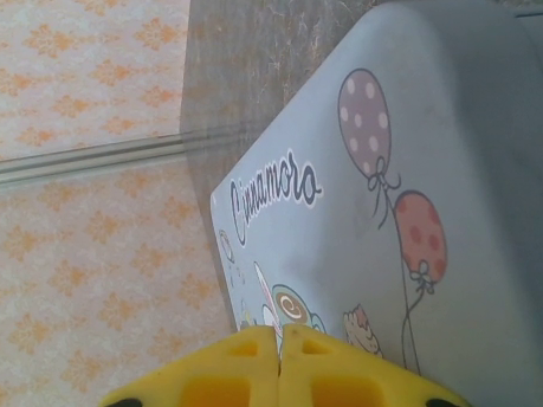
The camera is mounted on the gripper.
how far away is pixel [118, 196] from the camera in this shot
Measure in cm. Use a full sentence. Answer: From where the picture was taken, pixel [118, 196] is about 80.2cm away.
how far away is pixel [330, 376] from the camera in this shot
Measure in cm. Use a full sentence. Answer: From where the picture was taken, pixel [330, 376] is about 7.3cm away.
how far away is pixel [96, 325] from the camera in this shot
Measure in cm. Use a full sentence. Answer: From where the picture was taken, pixel [96, 325] is about 72.6cm away.
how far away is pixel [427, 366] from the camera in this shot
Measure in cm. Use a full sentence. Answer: From where the picture was taken, pixel [427, 366] is about 7.7cm away.
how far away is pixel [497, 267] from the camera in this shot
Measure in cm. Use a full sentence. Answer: From where the picture was taken, pixel [497, 267] is about 5.9cm away.
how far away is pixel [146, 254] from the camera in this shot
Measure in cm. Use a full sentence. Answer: From where the picture was taken, pixel [146, 254] is about 77.9cm away.
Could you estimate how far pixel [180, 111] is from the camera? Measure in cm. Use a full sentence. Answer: From the viewpoint of this photo, pixel [180, 111] is 76.4cm away.
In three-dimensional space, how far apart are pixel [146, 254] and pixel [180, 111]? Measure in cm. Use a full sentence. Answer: The segment joining pixel [146, 254] and pixel [180, 111] has a length of 24.4cm.
